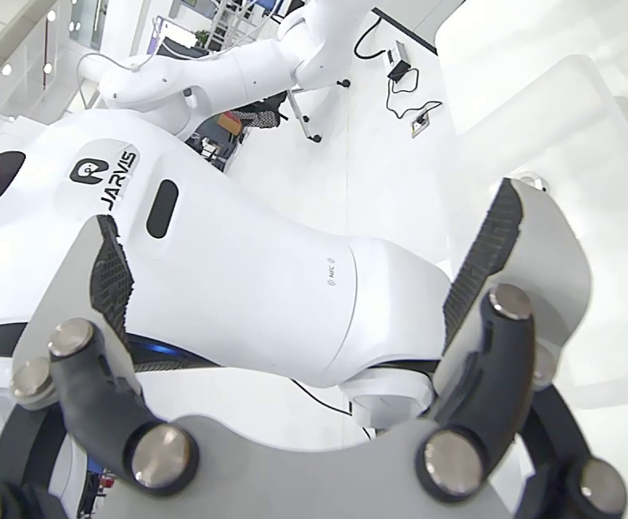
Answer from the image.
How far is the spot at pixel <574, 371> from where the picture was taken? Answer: 37.8 cm
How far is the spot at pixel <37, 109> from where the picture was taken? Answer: 508.6 cm
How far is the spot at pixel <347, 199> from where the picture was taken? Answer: 243.9 cm
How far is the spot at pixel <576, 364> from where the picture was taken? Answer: 37.8 cm
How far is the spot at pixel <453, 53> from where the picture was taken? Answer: 66.3 cm
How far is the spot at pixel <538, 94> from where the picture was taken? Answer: 39.2 cm
